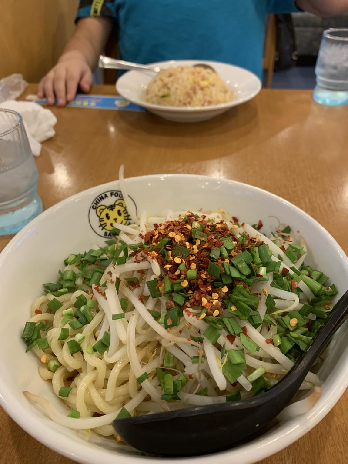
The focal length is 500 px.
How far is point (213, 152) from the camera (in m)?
0.64
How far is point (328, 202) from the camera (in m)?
0.56
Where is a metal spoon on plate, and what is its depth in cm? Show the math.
Position in the image: (135, 66)
Edge pixels: (98, 63), (215, 70)
Apparent span = √((215 - 98)² + (70 - 63)²) = 117 px
Physical span ≈ 18.0 cm
Distance from the camera = focal length × physical span / apparent span = 500 × 18.0 / 117 = 76.9 cm
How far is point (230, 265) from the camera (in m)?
0.42
